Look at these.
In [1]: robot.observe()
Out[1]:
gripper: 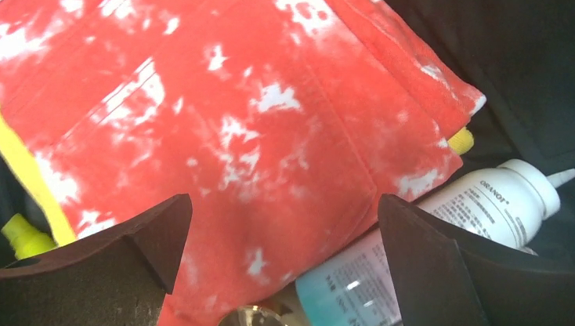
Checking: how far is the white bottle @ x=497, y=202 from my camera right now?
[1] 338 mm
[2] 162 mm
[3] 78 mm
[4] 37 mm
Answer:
[2]
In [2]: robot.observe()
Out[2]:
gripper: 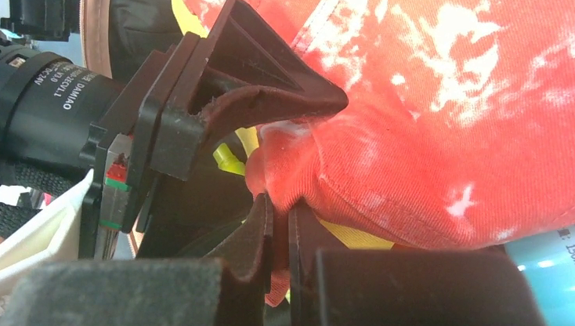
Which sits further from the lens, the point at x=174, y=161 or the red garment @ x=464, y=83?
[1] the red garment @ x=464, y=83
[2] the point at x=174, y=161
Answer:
[1]
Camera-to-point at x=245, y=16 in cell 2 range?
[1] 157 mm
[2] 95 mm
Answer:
[1]
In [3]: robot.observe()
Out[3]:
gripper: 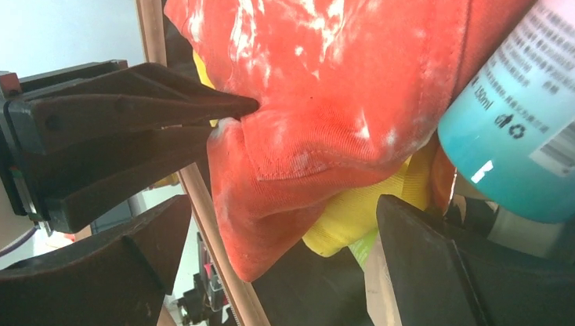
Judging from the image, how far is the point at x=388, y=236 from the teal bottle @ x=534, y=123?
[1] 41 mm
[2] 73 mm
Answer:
[2]
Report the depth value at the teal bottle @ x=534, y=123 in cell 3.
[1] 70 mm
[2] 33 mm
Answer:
[1]
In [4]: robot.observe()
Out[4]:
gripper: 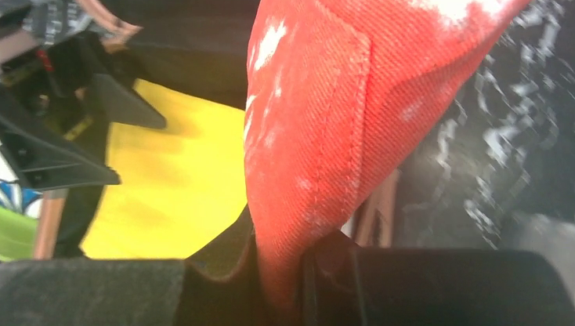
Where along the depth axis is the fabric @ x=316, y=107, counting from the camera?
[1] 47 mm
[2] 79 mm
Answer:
[2]
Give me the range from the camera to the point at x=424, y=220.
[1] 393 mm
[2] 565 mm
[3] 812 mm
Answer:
[1]
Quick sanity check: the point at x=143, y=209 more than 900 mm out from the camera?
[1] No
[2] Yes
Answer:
[1]
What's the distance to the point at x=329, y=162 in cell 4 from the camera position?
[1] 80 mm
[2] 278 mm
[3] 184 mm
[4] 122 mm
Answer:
[1]
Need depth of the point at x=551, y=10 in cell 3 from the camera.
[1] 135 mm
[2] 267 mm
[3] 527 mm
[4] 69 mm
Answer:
[4]
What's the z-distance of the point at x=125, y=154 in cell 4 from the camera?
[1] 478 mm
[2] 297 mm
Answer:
[1]
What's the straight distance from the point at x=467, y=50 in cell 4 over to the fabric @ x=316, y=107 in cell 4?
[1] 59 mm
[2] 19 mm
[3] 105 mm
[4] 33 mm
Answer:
[4]
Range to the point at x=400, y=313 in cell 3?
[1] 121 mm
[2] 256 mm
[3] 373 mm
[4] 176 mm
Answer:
[1]
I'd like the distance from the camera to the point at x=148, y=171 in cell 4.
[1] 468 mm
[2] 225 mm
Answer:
[1]
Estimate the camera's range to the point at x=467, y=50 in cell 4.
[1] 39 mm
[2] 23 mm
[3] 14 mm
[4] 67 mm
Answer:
[4]
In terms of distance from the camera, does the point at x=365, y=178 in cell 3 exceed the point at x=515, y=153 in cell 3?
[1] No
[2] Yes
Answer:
[2]
